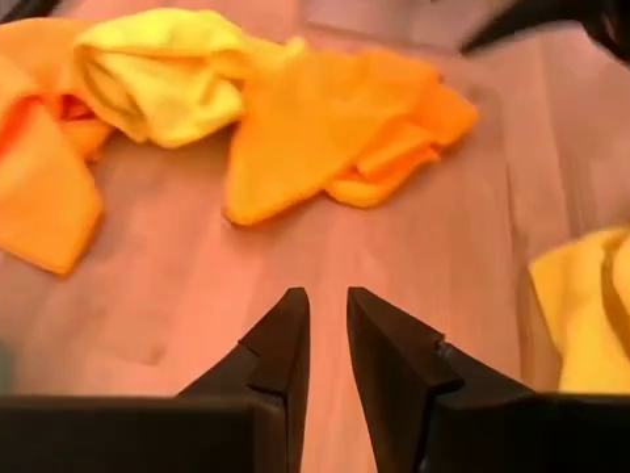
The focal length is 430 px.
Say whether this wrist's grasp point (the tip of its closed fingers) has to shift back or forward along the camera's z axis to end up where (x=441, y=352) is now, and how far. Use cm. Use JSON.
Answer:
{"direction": "back", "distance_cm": 3.8}

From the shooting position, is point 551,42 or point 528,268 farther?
point 551,42

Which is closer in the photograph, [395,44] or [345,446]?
[345,446]

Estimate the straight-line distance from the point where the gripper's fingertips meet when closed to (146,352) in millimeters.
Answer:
210

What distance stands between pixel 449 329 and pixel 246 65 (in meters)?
0.27

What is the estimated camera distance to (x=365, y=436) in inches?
10.29

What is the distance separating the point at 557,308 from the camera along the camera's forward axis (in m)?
0.30

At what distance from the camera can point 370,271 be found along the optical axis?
0.32 meters

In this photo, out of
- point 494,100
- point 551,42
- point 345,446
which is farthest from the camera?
point 551,42

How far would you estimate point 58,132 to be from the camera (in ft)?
1.06

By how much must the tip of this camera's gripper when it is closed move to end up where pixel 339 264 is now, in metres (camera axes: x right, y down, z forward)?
(0.015, 0.001, 0.214)

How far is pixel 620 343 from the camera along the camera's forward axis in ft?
0.88

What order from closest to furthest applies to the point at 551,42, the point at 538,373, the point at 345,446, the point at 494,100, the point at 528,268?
the point at 345,446 → the point at 538,373 → the point at 528,268 → the point at 494,100 → the point at 551,42

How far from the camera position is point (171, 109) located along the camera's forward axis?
1.095 ft

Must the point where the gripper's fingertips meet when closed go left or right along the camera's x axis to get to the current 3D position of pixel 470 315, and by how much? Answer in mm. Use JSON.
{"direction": "right", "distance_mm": 108}

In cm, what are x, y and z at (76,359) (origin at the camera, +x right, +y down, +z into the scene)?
(-15.7, 8.1, 26.8)

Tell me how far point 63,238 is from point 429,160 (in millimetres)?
307

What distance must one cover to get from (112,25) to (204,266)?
220mm

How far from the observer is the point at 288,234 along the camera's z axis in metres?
0.33

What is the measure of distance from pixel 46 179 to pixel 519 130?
0.42m

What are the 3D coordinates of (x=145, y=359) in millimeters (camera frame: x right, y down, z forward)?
(-113, 81, 273)

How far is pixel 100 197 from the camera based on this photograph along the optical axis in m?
0.34

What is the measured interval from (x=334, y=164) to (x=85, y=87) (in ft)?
0.70

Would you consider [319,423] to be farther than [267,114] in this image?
No

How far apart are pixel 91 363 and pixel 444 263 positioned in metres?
0.26

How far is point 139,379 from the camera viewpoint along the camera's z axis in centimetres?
26.6

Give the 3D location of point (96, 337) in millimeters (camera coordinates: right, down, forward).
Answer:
(-148, 68, 278)
